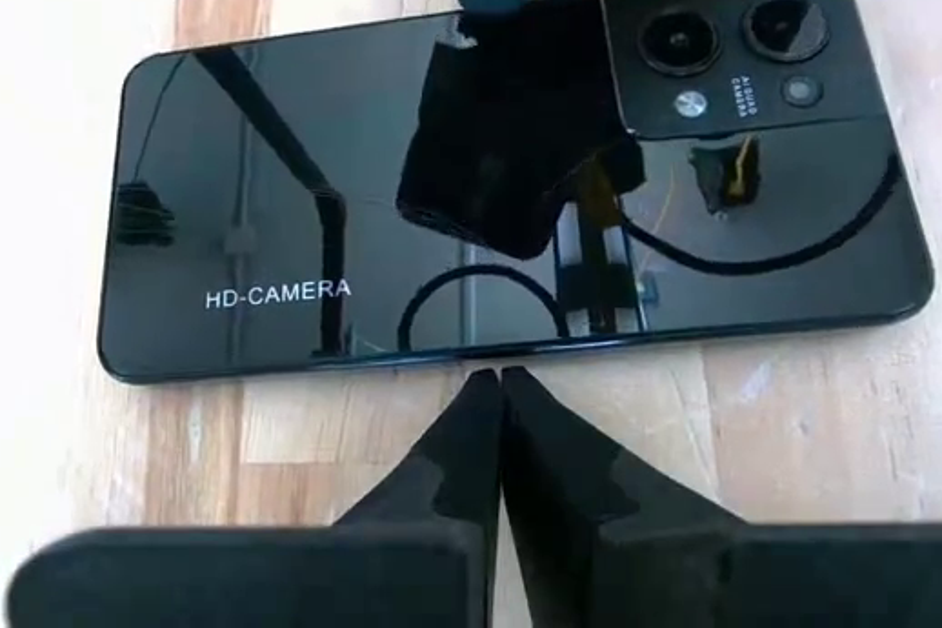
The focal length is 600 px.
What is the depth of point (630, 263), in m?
0.116
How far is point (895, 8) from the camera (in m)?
0.129
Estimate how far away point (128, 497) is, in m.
0.125
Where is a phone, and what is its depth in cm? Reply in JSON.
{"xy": [590, 172], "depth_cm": 12.1}
